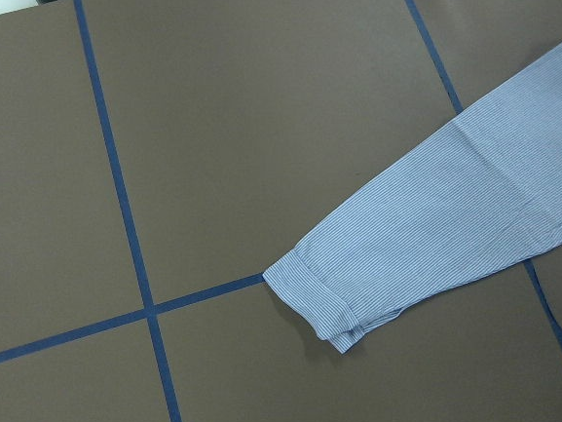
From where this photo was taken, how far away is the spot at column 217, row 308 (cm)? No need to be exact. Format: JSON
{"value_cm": 47}
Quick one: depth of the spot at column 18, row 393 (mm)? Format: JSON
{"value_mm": 434}
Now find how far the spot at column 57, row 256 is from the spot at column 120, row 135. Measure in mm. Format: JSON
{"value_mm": 148}
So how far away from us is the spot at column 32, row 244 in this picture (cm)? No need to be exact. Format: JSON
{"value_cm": 47}
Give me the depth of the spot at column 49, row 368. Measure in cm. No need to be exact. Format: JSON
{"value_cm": 44}
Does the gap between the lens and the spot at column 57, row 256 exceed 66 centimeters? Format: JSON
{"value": false}
